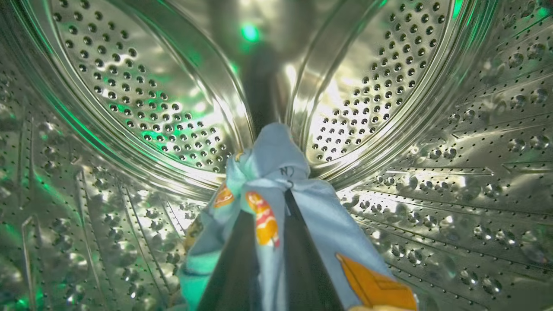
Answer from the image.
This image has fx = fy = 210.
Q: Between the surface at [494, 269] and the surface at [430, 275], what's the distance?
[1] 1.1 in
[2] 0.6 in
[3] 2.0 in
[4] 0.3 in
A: [3] 2.0 in
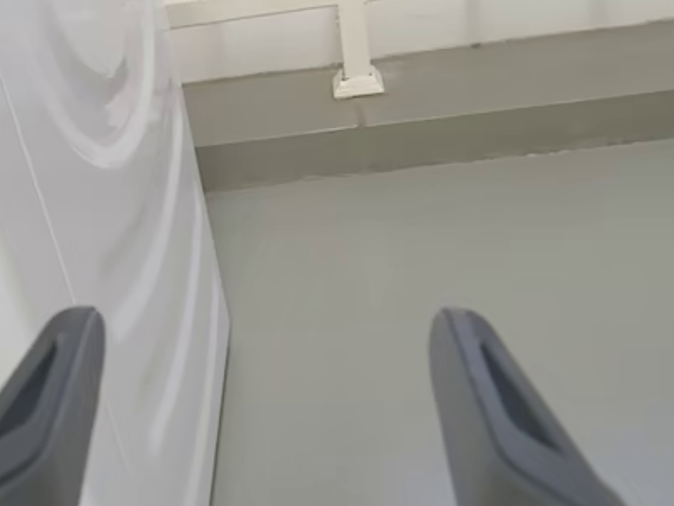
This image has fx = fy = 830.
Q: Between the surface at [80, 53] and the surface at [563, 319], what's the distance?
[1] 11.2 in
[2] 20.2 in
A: [2] 20.2 in
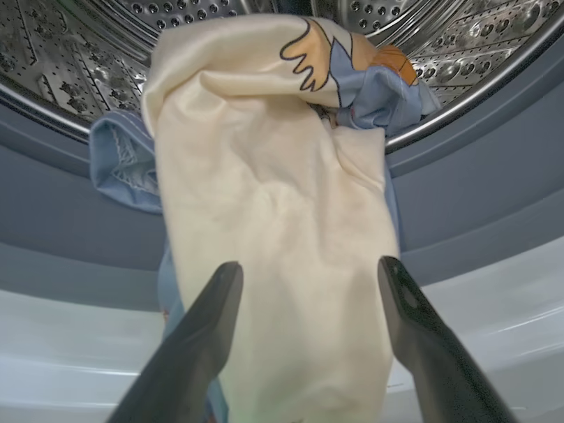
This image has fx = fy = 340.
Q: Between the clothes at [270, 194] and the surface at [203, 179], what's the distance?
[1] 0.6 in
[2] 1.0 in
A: [2] 1.0 in
